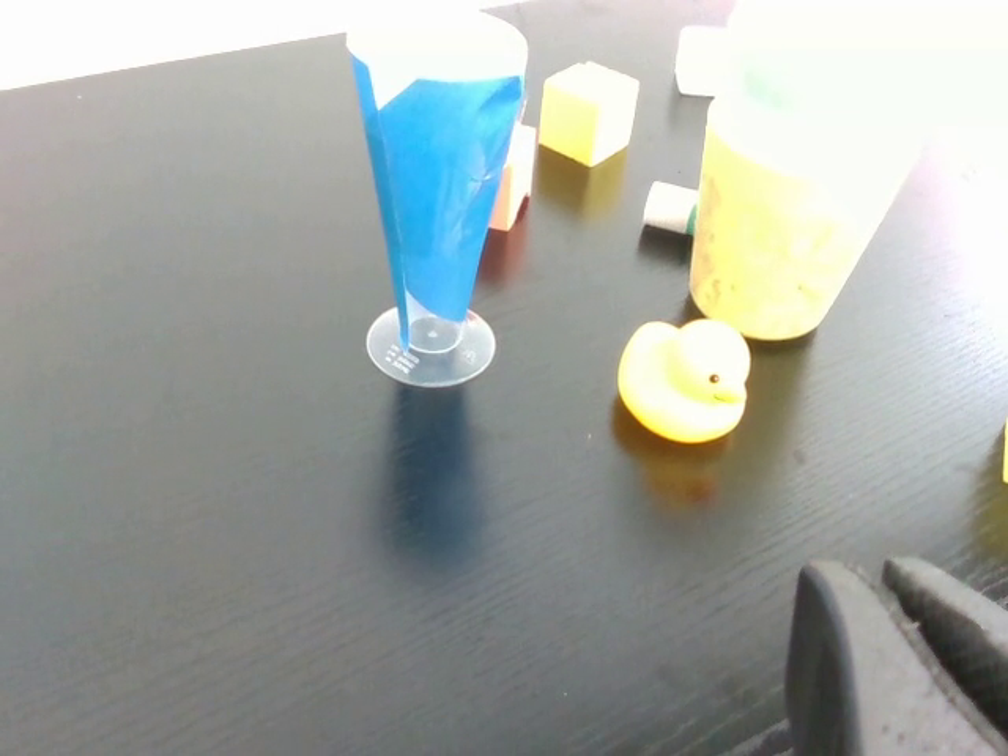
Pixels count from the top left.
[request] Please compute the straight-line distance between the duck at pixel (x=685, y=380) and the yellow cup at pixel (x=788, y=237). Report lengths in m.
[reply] 0.078 metres
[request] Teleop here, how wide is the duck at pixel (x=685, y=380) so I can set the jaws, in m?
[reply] 0.049 metres
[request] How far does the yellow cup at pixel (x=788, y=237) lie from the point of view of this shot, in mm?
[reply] 380 millimetres
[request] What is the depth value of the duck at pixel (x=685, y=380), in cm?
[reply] 35.2 centimetres
